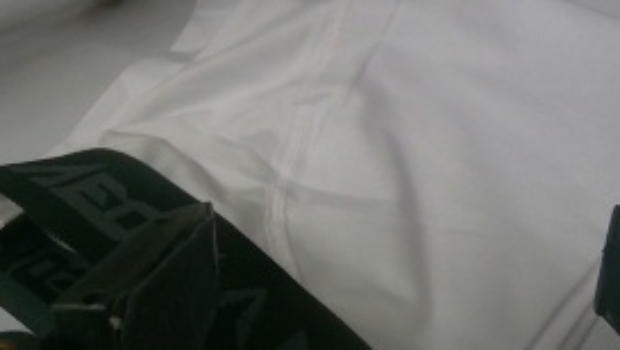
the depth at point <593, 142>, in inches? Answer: 6.6 inches
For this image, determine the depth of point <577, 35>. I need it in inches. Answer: 7.9 inches
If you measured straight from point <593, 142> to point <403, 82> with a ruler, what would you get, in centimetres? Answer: 7.7 centimetres
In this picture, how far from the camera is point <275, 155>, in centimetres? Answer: 19.3 centimetres
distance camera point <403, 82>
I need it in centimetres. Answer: 20.4 centimetres
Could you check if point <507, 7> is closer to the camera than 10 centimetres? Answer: No
